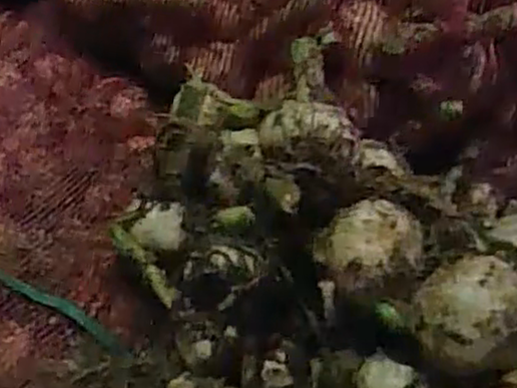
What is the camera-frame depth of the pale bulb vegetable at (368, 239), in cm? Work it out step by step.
Opposite edges: (313, 246), (423, 246)
Real span parallel to the image plane ≈ 6.2 cm
Span in pixels = 423 - 313 = 110 px
Focal length ≈ 720 px
Distance = focal length · real span / span in pixels = 720 · 6.2 / 110 = 40.6 cm
